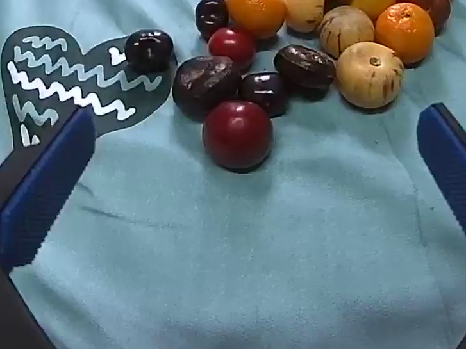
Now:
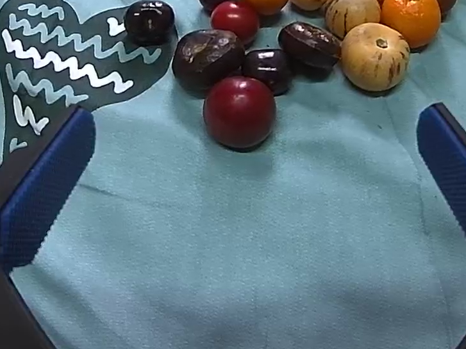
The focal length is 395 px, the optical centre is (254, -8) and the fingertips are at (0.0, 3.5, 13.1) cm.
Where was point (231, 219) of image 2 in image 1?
[231, 238]
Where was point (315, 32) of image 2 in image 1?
[308, 55]
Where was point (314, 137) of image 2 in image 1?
[311, 156]
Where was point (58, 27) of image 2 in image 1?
[62, 58]
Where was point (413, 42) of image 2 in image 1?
[406, 58]
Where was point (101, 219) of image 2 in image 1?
[107, 242]
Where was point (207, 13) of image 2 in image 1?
[204, 39]
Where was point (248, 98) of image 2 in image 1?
[245, 120]
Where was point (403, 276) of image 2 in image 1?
[402, 287]
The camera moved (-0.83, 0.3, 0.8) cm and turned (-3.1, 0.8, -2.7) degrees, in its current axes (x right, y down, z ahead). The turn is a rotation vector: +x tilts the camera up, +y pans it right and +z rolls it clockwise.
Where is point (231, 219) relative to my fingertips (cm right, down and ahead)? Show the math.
In image 1: (231, 238)
Lens distortion: too large to triangulate
Depth ≈ 17.7 cm
Right of the camera ≈ -1.2 cm
Down from the camera ≈ 11.5 cm
From the fingertips = (right, down, depth) - fingertips = (-1.2, 11.5, 17.7) - (0.0, 3.5, 13.1) = (-1.2, 8.0, 4.6) cm
If I closed now, would that point be between the fingertips? no
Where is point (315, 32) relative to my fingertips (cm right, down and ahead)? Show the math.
In image 1: (308, 55)
Lens distortion: small
With the camera's turn undone = (308, 55) rotated by (3.1, -0.8, 2.7) degrees = (300, 35)
Parallax in x = 300 - 315 = -15 px
Pixels from centre = 300 - 254 = 46 px
Depth = (focal length · move right - pixels from centre · move ahead) / parallax = (395 · (-0.83) - 46 · 0.8) / (-15) = (-327.85 - 36.8) / (-15) = -364.65 / (-15) = 24.3 cm
Right of the camera = (x - centre x) · depth / focal length = (315 - 254) · 24.3 / 395 = 3.8 cm
Down from the camera = (y - centre y) · depth / focal length = (32 - (-8)) · 24.3 / 395 = 2.5 cm
From the fingertips = (right, down, depth) - fingertips = (3.8, 2.5, 24.3) - (0.0, 3.5, 13.1) = (3.8, -1.0, 11.2) cm
If I closed now, would that point be between the fingertips? no
